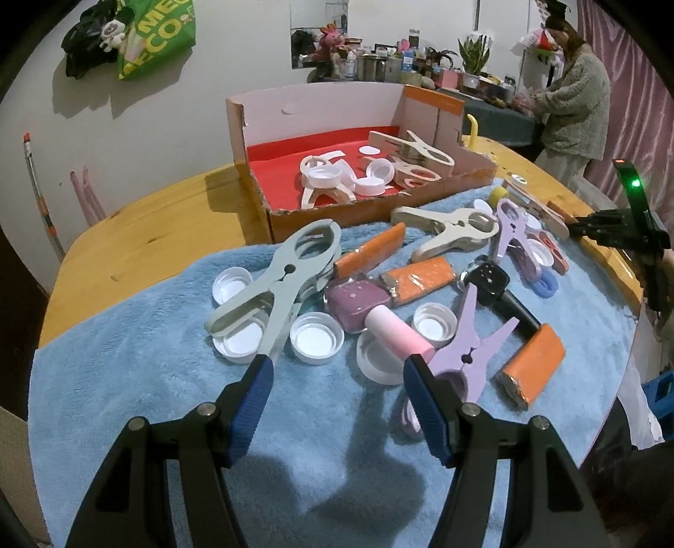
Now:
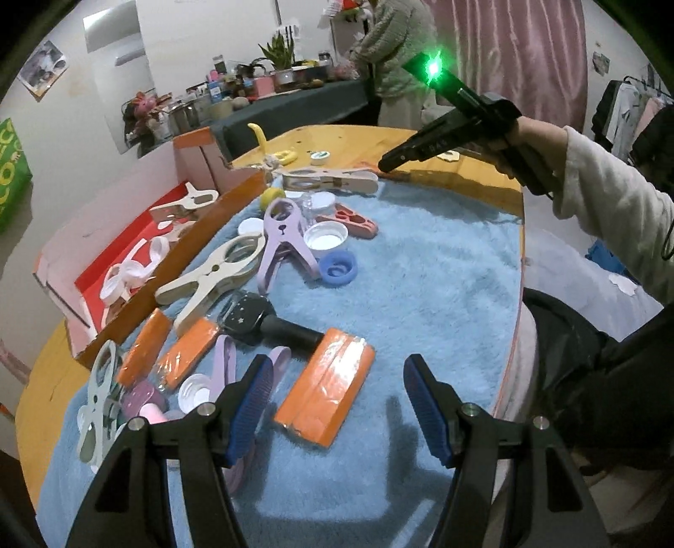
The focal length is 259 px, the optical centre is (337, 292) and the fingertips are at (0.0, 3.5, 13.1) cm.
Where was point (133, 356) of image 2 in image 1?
[365, 251]
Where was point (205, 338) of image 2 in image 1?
[444, 277]
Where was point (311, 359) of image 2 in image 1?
[535, 340]
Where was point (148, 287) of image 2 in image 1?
[387, 199]
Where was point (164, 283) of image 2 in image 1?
[408, 205]
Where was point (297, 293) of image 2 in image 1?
[515, 284]
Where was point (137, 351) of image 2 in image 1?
[370, 249]
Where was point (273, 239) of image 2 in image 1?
[507, 231]
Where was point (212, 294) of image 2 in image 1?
[451, 243]
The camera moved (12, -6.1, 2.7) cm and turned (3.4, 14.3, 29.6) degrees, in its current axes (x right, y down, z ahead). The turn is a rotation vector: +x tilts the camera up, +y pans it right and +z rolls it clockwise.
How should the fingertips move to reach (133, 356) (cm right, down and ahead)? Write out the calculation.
Same point in image 1: (365, 251)
Lens distortion: too large to triangulate
Depth ≈ 15.0 cm
Right of the camera ≈ -15.8 cm
Down from the camera ≈ 4.9 cm
From the fingertips = (right, down, depth) − fingertips = (-15.8, 4.9, 15.0) − (0.0, 3.5, 13.1) = (-15.8, 1.4, 1.9) cm
Between the fingers? no
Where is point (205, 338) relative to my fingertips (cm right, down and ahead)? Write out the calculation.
Same point in image 1: (444, 277)
Lens distortion: too large to triangulate
Depth ≈ 17.2 cm
Right of the camera ≈ -9.8 cm
Down from the camera ≈ 3.4 cm
From the fingertips = (right, down, depth) − fingertips = (-9.8, 3.4, 17.2) − (0.0, 3.5, 13.1) = (-9.8, -0.1, 4.1) cm
Between the fingers? no
